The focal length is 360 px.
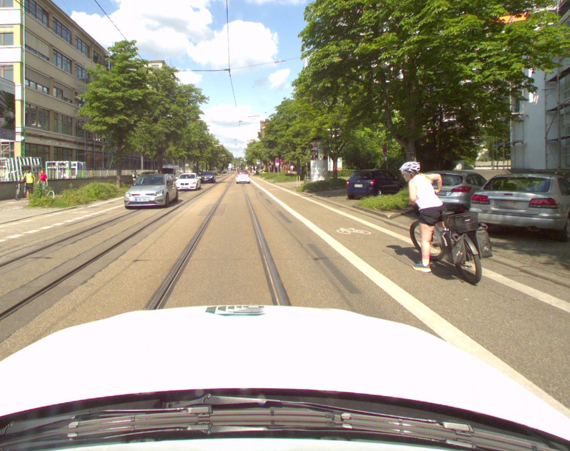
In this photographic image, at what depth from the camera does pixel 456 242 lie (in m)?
5.99

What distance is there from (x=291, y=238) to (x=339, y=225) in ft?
8.49

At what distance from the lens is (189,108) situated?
115 ft

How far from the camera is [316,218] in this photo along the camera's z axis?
1159 cm

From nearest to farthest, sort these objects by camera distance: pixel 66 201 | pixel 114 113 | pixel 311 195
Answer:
1. pixel 66 201
2. pixel 311 195
3. pixel 114 113

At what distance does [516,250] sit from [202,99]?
115 ft

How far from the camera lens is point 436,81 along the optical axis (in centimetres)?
1805

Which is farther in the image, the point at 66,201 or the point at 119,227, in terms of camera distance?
the point at 66,201

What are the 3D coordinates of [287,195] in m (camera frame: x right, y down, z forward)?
(0.03, -1.78, 21.92)

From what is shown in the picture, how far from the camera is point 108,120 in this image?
21.6m

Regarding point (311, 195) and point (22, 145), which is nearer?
point (311, 195)

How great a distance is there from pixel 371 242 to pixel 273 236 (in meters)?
2.09

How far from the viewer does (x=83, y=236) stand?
26.7 ft

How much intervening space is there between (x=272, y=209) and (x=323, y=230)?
4973 mm

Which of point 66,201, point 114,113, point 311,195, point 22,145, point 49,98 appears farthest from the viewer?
point 49,98

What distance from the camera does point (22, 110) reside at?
31.7m

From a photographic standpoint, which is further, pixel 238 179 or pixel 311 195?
pixel 238 179

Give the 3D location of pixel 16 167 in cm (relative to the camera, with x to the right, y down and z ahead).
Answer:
(-1722, -348, 2063)

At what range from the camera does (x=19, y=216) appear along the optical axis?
12.4 metres

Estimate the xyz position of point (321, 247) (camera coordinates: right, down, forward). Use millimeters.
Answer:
(678, 409, 7386)

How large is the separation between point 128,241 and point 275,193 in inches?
643

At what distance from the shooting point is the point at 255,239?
808cm

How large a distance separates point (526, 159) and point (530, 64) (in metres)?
17.9
